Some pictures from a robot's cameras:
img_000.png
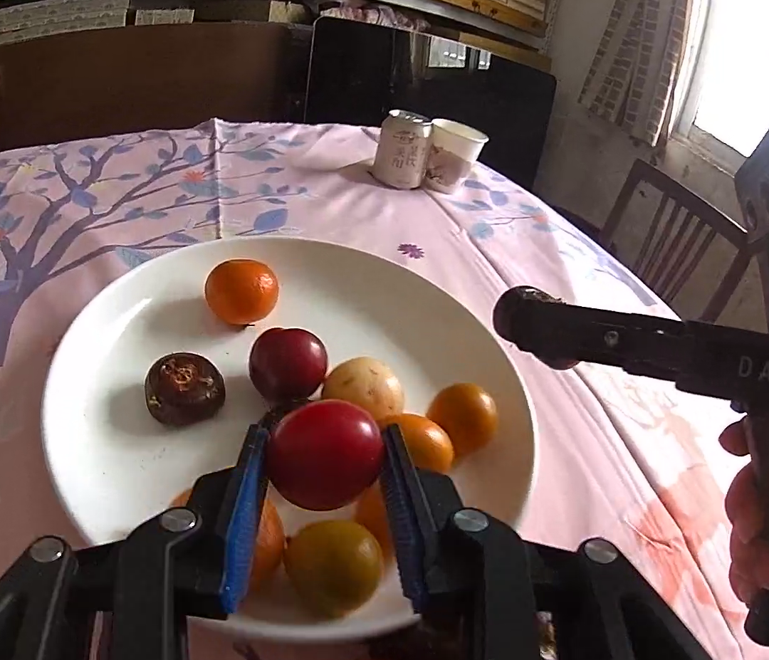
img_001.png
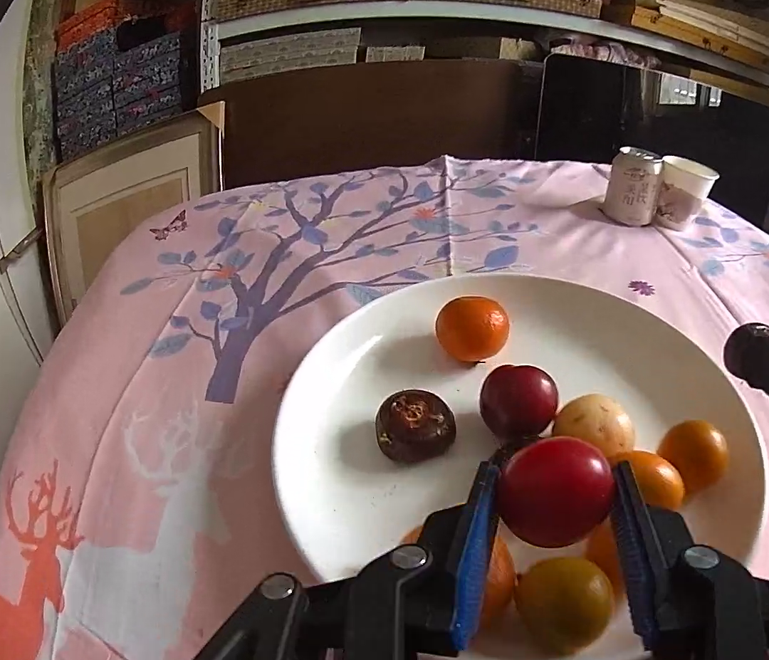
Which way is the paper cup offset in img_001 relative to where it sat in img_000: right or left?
Right.

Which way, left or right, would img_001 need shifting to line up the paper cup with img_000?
Left.

